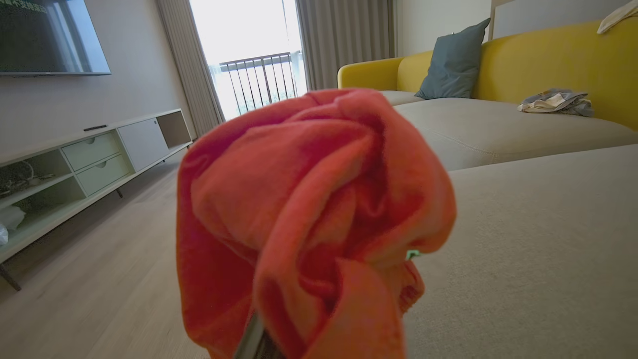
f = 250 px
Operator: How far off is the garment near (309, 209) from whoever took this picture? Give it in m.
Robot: It's 0.069 m away.
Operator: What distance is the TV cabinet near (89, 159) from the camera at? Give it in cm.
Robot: I'd say 131.2 cm.
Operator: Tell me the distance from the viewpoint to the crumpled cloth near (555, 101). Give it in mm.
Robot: It's about 774 mm away.
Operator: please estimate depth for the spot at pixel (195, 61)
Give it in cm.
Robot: Approximately 301.2 cm.
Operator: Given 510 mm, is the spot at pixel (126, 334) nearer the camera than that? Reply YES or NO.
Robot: NO
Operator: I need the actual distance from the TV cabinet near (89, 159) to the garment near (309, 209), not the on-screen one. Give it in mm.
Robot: Straight line: 1764 mm.
